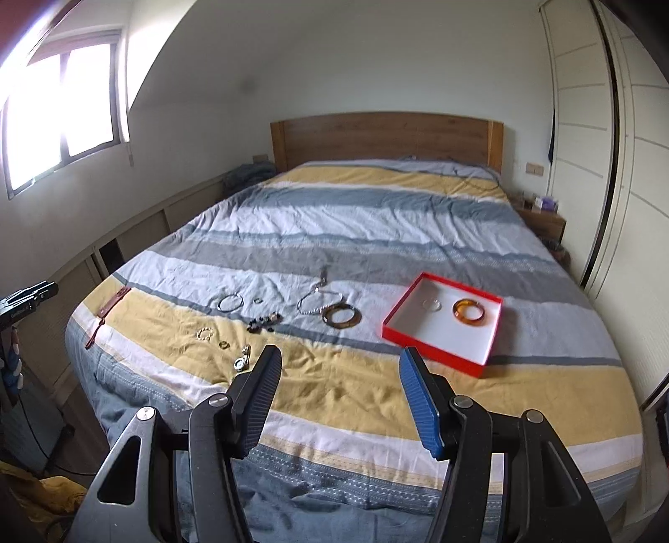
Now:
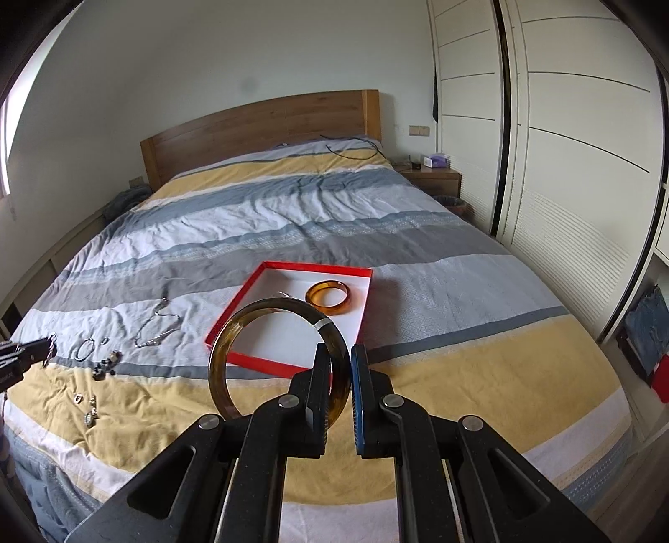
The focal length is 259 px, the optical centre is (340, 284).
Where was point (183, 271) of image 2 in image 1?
[339, 259]
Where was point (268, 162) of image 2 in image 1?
[400, 172]
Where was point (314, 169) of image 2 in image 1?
[442, 190]
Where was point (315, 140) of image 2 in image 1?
[443, 160]
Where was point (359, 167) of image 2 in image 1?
[481, 197]
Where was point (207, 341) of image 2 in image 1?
[380, 325]
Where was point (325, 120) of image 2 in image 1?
[453, 142]
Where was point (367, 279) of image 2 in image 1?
[498, 305]
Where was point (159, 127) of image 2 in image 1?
[291, 113]
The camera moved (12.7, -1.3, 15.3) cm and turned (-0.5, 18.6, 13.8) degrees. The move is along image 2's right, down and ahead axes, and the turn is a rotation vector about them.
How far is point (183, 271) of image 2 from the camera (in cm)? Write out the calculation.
In image 1: (339, 259)
Lens distortion: too large to triangulate
Depth by eye ≈ 54.1 cm
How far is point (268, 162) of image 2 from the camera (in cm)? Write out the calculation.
In image 1: (400, 172)
Lens distortion: too large to triangulate
Depth by eye ≈ 134.5 cm
